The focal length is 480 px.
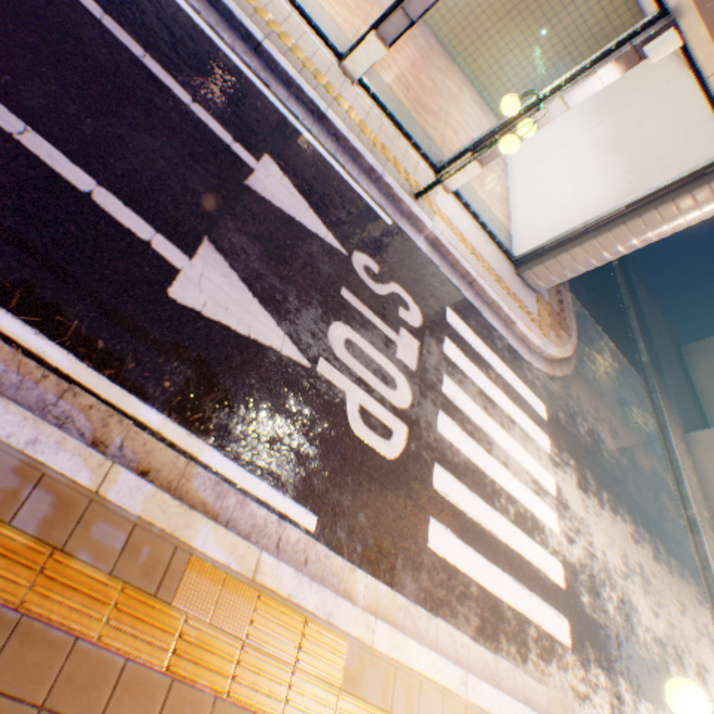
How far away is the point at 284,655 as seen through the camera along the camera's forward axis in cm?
375

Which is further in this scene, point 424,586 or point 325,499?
point 424,586

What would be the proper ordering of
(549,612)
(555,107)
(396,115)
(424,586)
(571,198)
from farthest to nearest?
(571,198), (396,115), (555,107), (549,612), (424,586)

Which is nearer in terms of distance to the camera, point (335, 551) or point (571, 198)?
point (335, 551)

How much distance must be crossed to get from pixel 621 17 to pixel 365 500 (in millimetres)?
15106

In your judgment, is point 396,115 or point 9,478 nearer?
point 9,478

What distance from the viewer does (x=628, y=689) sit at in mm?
8082

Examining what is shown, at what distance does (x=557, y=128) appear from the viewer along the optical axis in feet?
44.1

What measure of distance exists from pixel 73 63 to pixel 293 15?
4874 mm

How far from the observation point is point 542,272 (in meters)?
10.8

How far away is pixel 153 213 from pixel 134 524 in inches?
112

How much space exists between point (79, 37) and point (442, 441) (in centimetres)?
642

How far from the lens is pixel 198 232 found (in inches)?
187

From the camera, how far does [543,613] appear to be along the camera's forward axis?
7.08 metres

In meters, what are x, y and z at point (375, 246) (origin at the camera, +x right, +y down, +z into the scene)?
(0.27, -1.75, 7.32)

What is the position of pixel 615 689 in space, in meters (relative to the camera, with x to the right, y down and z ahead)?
(3.68, 4.75, 7.78)

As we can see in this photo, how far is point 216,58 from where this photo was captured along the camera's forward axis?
6.00 meters

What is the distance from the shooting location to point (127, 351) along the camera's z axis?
12.4ft

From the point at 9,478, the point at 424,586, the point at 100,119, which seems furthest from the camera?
the point at 424,586

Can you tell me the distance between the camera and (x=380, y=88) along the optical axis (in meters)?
9.30

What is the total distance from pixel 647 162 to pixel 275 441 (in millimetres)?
9881

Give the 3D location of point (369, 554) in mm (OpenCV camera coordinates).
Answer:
(100, 1954, 5046)

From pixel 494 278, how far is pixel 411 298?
3.10 m
